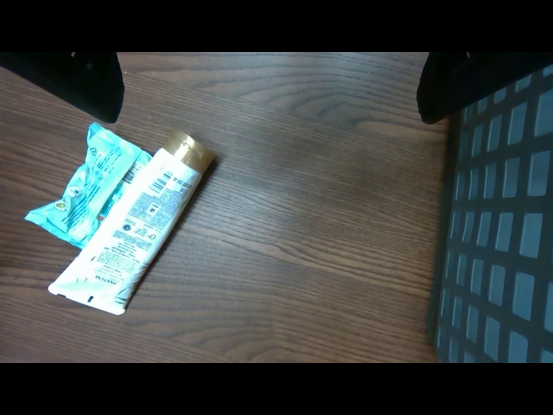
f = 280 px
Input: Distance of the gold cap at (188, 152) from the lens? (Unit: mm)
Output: 272 mm
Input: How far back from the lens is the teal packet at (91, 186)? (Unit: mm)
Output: 282 mm
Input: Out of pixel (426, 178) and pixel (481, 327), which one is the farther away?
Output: pixel (426, 178)
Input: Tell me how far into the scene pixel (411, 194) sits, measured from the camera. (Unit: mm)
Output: 307 mm
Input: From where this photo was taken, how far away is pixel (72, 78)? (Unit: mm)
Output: 68 mm
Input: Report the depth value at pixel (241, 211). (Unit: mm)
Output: 313 mm
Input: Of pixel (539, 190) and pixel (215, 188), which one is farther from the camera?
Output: pixel (215, 188)
